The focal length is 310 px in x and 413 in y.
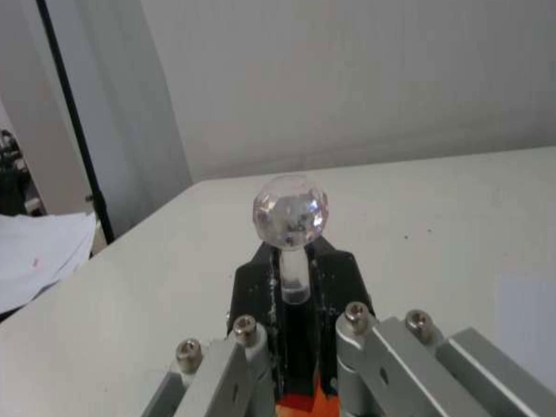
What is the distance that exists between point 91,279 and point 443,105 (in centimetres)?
49.8

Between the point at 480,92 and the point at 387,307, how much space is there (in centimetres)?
25.8

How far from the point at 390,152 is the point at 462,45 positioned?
0.425 ft

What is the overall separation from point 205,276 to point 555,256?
12.19 inches

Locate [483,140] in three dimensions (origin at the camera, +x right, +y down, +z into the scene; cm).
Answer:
(25.5, -6.3, 37.5)

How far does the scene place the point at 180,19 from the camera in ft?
1.823

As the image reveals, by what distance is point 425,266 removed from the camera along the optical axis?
25.5cm

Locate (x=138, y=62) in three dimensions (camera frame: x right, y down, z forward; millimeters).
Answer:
(-305, -240, 663)

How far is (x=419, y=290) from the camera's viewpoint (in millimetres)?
236

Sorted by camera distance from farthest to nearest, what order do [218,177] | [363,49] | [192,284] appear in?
[218,177]
[363,49]
[192,284]

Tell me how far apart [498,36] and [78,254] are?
2.322ft

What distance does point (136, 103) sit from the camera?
0.712m

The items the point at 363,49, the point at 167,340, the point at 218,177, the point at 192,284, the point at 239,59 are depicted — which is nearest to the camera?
the point at 167,340

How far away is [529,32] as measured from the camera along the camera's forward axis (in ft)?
1.050

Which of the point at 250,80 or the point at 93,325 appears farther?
the point at 250,80

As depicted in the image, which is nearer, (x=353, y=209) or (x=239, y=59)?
(x=353, y=209)

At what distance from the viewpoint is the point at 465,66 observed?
35.8 centimetres

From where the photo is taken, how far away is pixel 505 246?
0.809 feet

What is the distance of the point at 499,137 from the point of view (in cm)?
36.6

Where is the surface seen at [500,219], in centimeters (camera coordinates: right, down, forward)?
(20.1, 0.8, 27.3)

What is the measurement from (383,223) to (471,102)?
17.1 centimetres

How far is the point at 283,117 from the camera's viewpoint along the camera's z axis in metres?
0.507

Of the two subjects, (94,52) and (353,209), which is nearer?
(353,209)
